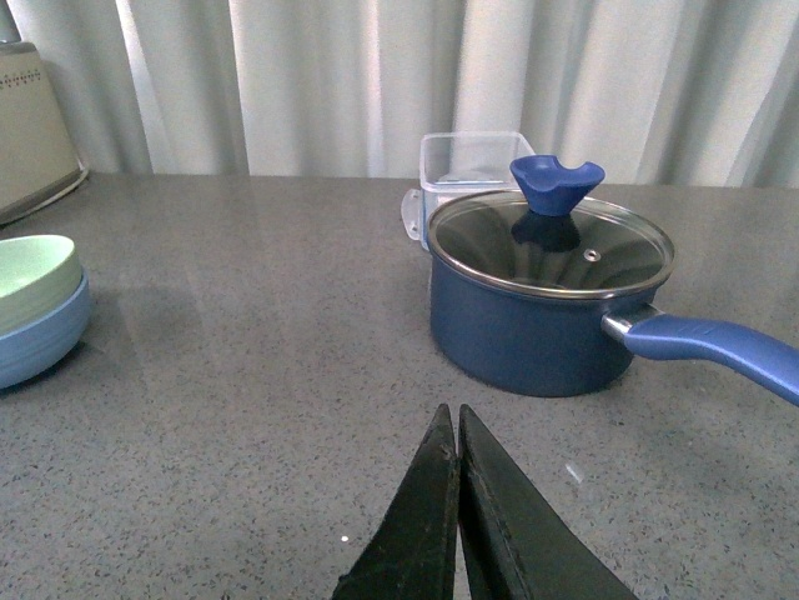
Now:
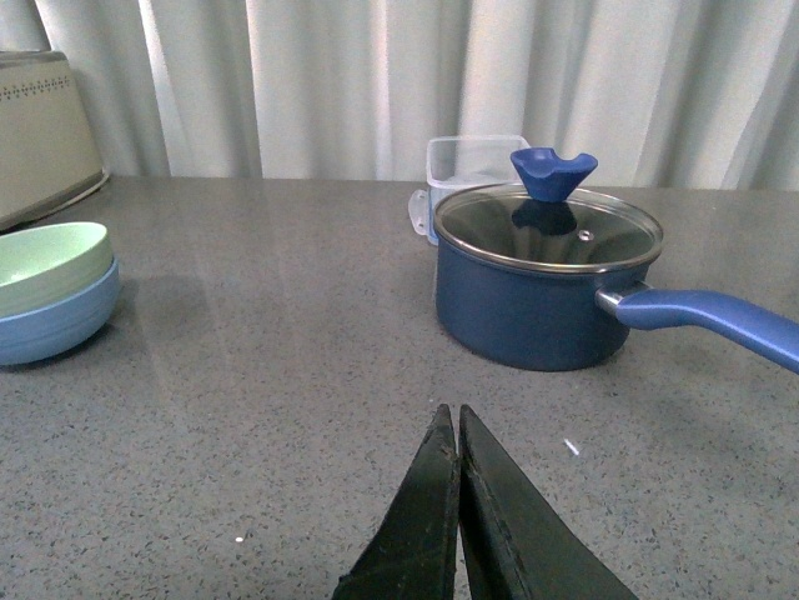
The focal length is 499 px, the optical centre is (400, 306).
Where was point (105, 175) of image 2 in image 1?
[83, 172]
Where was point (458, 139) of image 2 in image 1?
[453, 135]
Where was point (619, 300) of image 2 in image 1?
[628, 328]
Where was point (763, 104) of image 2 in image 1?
[771, 98]
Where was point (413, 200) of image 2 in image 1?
[407, 200]
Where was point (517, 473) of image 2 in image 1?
on the gripper
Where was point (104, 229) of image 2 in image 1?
[72, 243]
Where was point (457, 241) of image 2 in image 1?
[453, 262]
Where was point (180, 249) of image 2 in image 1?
[160, 256]
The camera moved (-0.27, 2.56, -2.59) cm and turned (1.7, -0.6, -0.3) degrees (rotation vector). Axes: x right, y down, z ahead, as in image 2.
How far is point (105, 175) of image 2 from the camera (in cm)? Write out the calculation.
Same point in image 1: (83, 172)
Lens distortion: small
Without the rotation = (83, 172) rotated by (-1.7, 0.6, 0.3) degrees = (93, 187)
Disparity in x = 93 - 105 = -12 px
Pixels from centre = 93 - 400 = -307 px
Depth = (focal length * move right - pixels from centre * move ahead) / disparity = (499 * (-0.27) - (-307) * (-2.59)) / (-12) = (-134.73 - 795.13) / (-12) = -929.86 / (-12) = 77.5 cm
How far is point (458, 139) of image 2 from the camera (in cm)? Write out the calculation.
Same point in image 1: (453, 135)
Lens distortion: small
Without the rotation = (453, 135) rotated by (-1.7, 0.6, 0.3) degrees = (459, 151)
Disparity in y = 151 - 139 = 12 px
Pixels from centre = 151 - 306 = -155 px
Depth = (focal length * move down - pixels from centre * move ahead) / disparity = (499 * 2.56 - (-155) * (-2.59)) / 12 = (1277.44 - 401.45) / 12 = 875.99 / 12 = 73.0 cm
